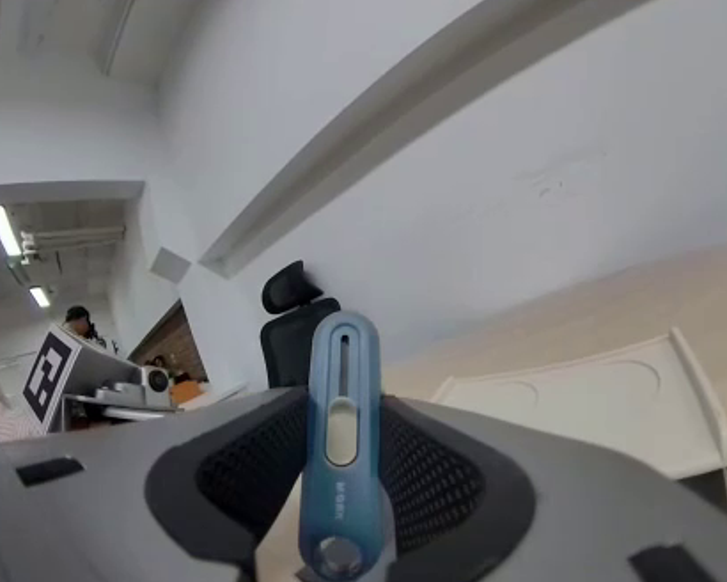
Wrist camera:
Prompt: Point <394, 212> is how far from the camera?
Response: Around 33.3 inches.

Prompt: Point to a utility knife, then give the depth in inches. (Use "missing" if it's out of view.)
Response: <343, 407>, 4.4 inches

